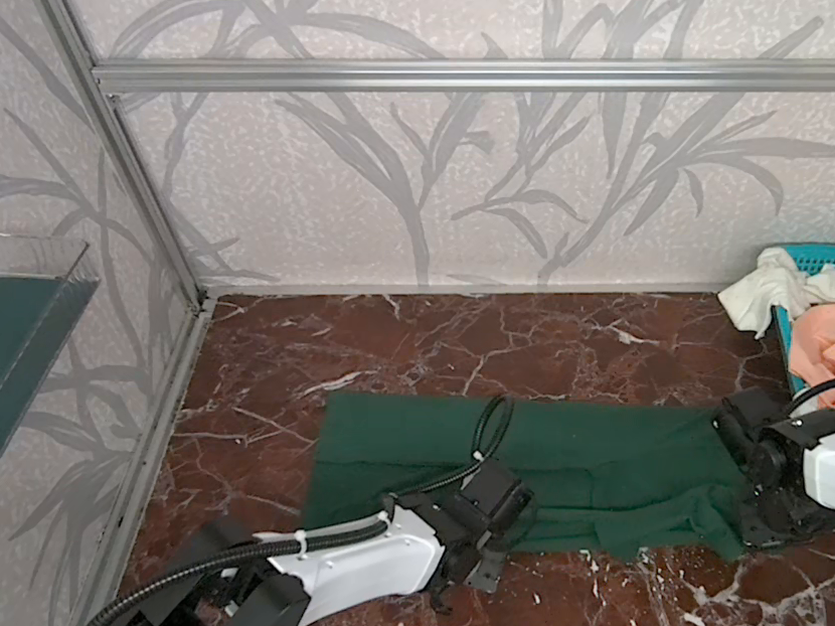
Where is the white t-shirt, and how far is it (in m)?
(775, 289), 1.094 m
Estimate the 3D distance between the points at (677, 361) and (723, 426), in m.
0.38
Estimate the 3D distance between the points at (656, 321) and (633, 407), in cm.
18.3
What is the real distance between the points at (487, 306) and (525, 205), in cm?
17.9
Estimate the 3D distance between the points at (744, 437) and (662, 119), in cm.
52.2
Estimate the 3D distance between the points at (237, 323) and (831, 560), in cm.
94.9
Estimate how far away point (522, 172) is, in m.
1.12
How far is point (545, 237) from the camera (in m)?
1.21
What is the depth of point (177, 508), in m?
0.99
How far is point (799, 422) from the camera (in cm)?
67.6
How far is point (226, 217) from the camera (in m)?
1.17
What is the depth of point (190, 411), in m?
1.09
